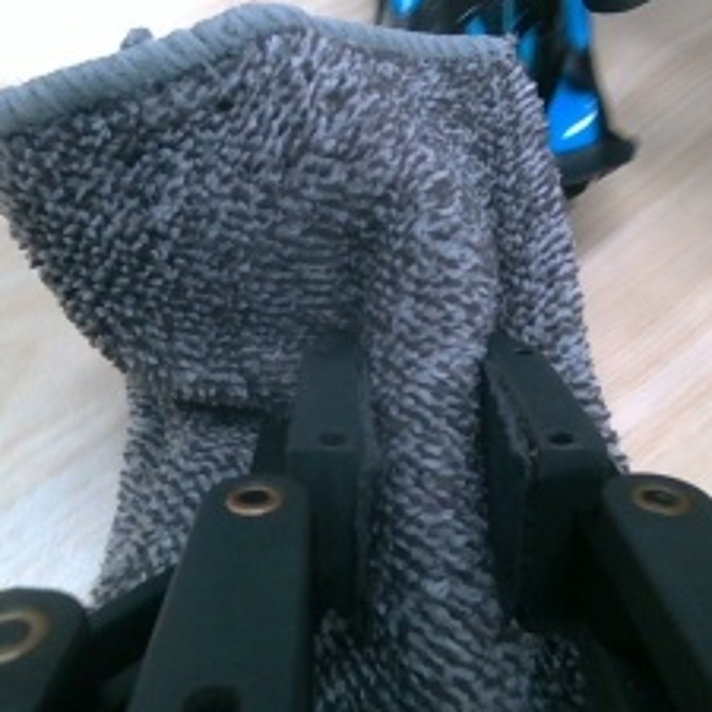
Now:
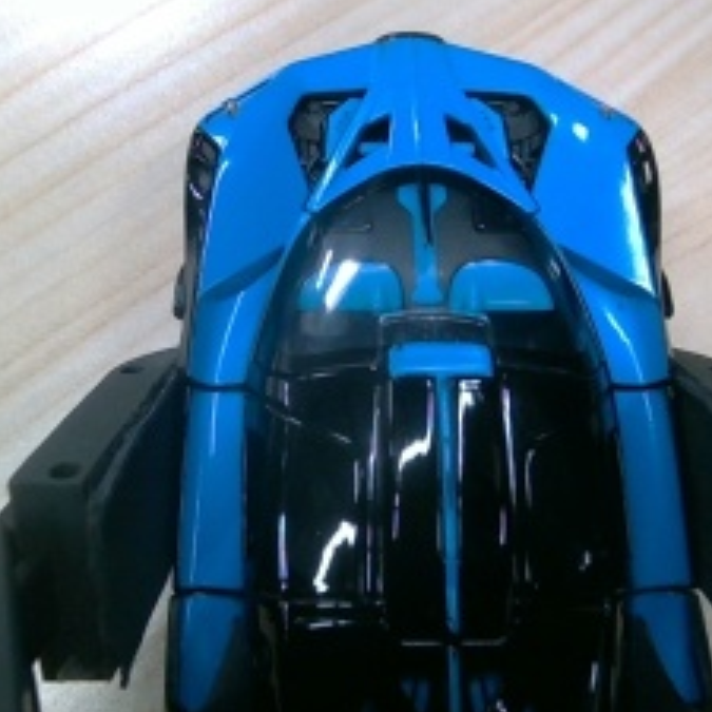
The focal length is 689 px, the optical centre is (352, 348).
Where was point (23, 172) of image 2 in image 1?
out of view
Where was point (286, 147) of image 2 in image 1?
out of view
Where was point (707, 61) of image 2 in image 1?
out of view
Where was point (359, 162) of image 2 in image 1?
out of view
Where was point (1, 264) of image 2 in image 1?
out of view
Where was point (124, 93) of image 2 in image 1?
out of view
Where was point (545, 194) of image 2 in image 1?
out of view
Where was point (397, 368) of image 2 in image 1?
out of view
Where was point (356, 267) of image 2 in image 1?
out of view
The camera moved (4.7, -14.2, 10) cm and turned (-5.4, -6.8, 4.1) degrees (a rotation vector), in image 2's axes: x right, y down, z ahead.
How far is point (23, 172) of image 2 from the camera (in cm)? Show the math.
Same point in image 1: out of view, so can't triangulate
Depth ≈ 12.7 cm
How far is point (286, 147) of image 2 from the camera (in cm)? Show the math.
Same point in image 1: out of view, so can't triangulate
Depth ≈ 9.0 cm
